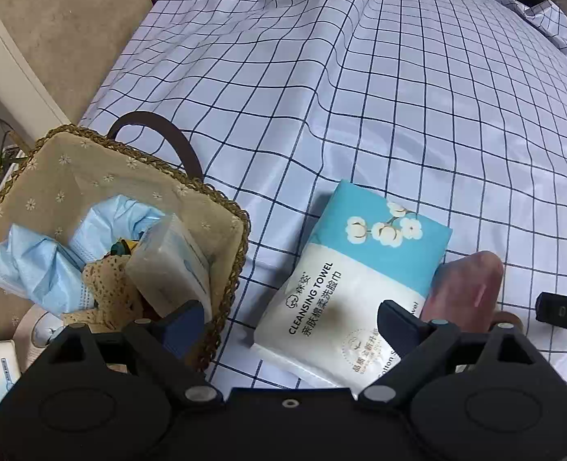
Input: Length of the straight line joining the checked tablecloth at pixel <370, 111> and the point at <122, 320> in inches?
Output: 11.4 inches
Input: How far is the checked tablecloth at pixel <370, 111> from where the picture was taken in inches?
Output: 11.4 inches
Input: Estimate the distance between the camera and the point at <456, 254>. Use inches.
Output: 9.6 inches
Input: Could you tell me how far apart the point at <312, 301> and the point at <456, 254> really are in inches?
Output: 5.9 inches
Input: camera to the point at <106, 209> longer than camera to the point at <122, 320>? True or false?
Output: true
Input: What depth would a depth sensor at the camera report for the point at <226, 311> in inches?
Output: 6.7 inches
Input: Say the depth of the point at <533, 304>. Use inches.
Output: 8.2 inches
